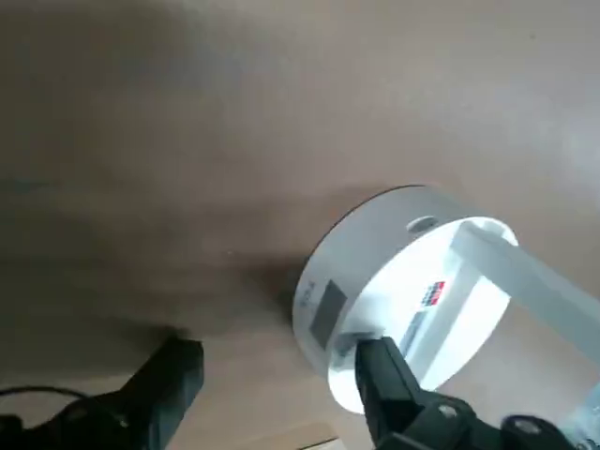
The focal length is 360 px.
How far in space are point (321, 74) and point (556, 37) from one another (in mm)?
131

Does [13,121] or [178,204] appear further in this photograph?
[178,204]

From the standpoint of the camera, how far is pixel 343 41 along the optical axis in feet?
0.43

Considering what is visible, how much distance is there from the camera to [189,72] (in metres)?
0.11

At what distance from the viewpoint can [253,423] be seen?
0.681 feet

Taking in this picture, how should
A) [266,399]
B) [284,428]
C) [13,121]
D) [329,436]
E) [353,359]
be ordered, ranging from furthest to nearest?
[329,436], [284,428], [266,399], [353,359], [13,121]

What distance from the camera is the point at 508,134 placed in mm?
193

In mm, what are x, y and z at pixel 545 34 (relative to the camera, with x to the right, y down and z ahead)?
(116, -93, 172)

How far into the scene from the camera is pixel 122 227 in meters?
0.12

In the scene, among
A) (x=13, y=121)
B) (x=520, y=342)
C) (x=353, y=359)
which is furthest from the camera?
(x=520, y=342)

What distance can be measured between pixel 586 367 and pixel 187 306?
547 mm

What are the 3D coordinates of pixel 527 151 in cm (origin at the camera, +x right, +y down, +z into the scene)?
(12.9, -4.5, 20.7)

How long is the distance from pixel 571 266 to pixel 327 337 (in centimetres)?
26.6

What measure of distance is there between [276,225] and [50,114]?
8.5 cm

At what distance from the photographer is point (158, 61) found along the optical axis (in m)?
0.11

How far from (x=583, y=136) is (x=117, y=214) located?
26.5cm

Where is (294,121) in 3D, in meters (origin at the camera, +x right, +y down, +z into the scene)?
(-0.003, -0.040, 0.136)

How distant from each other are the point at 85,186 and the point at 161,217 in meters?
0.03

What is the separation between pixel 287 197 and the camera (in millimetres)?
150

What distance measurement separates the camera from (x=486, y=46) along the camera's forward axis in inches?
6.28

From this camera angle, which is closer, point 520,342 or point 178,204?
point 178,204

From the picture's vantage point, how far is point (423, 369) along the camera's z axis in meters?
0.20
